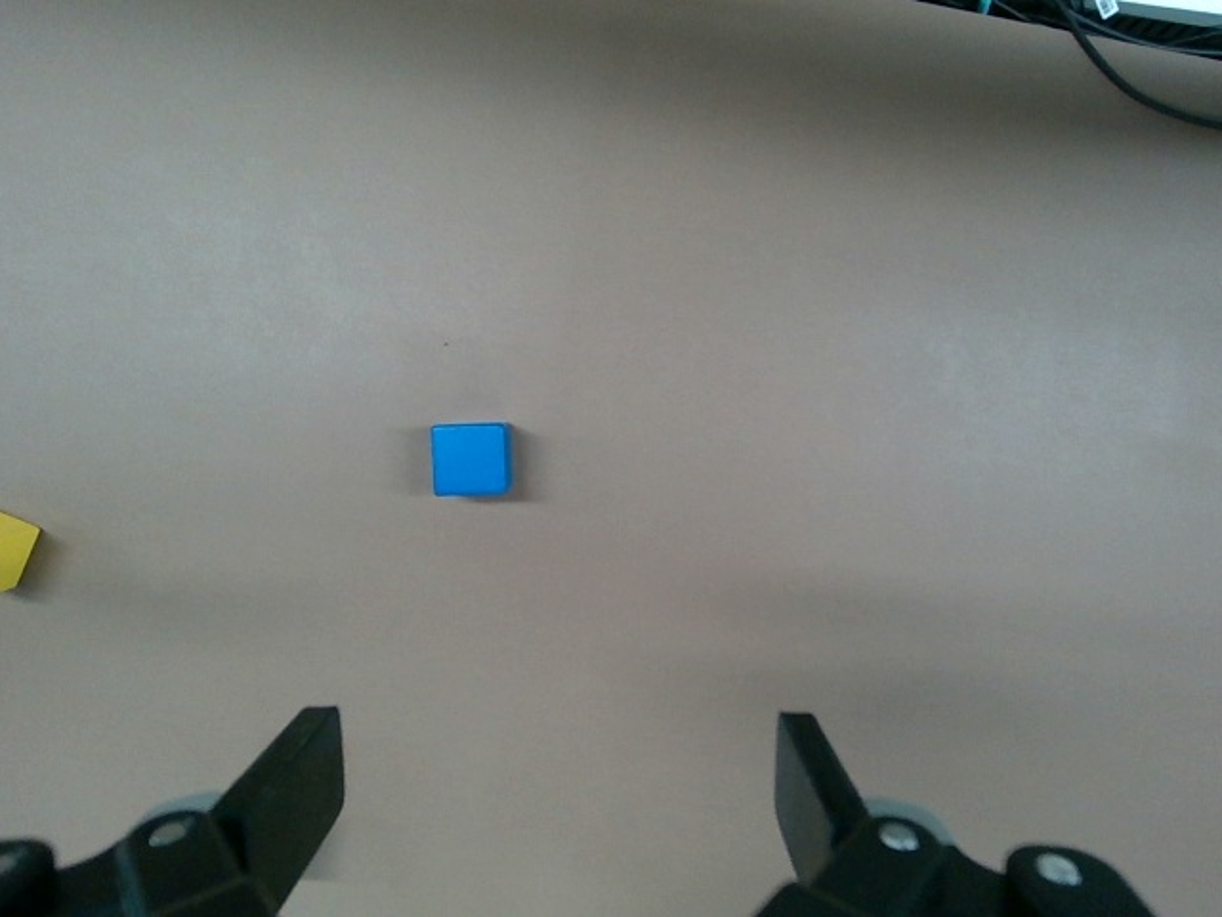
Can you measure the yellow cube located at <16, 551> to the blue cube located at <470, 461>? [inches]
The vector from the yellow cube located at <16, 551> to the blue cube located at <470, 461> has a length of 13.5 in.
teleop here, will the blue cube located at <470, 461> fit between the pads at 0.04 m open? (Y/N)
N.
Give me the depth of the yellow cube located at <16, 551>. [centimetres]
From where the picture was taken, the yellow cube located at <16, 551> is about 53.2 cm away.
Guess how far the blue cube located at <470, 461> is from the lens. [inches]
The distance between the lens and the blue cube located at <470, 461> is 20.0 in.
